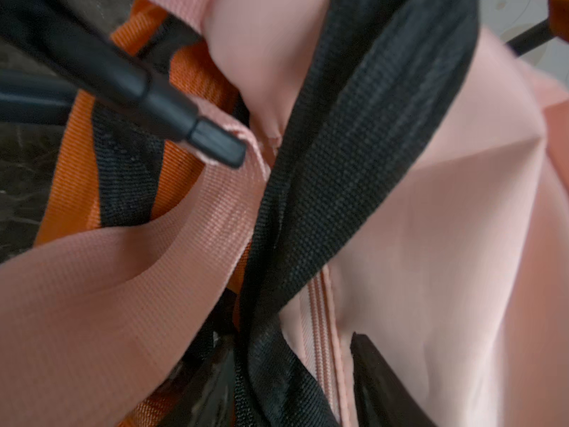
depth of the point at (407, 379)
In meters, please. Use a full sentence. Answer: From the viewpoint of this photo, the point at (407, 379) is 0.09 metres away.
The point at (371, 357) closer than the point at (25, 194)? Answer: Yes.
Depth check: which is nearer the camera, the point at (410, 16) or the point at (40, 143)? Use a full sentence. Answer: Between the point at (410, 16) and the point at (40, 143), the one more in the foreground is the point at (410, 16).
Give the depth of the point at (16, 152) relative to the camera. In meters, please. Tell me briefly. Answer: The point at (16, 152) sits 0.12 metres from the camera.
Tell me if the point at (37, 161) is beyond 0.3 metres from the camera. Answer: No.
